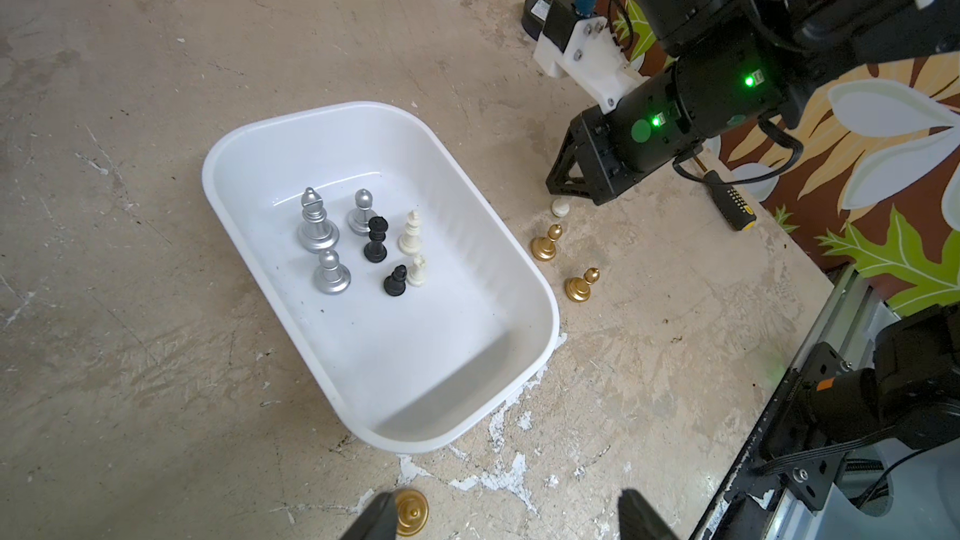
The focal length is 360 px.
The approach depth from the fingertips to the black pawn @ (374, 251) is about 22.3 centimetres.
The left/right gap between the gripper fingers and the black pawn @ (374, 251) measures 11.3 centimetres to the left.
